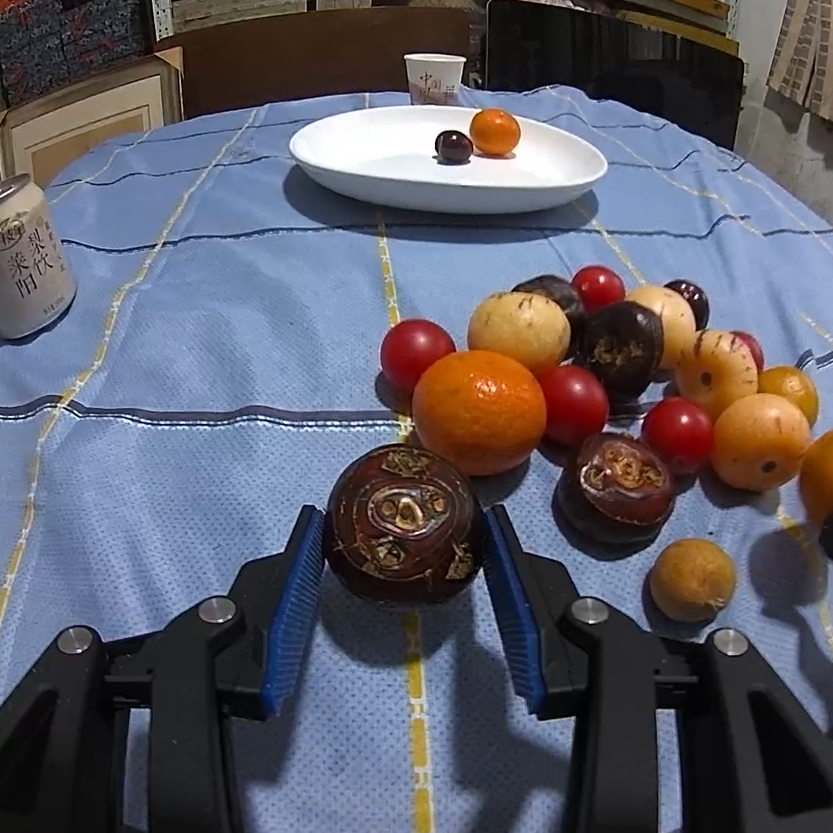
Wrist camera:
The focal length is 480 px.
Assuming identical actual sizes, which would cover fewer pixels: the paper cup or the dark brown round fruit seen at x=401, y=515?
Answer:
The paper cup
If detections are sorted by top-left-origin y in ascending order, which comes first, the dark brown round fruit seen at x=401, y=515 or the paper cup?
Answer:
The paper cup
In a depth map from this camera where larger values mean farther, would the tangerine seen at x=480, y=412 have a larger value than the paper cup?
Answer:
No
